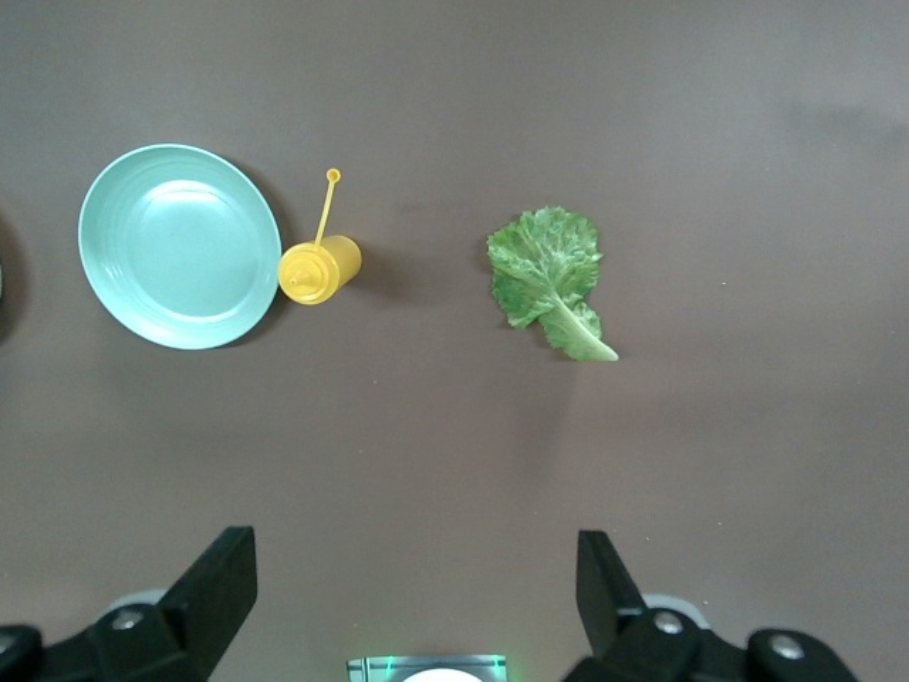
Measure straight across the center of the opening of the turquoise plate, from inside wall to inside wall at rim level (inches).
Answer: 7.3 inches
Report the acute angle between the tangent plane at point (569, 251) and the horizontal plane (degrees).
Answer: 15°
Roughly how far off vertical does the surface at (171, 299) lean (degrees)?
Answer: 86°
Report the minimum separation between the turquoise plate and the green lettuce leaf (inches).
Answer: 8.0 inches
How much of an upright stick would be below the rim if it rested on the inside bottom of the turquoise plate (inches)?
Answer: 0.8 inches
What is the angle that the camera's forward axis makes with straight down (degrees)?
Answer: 14°
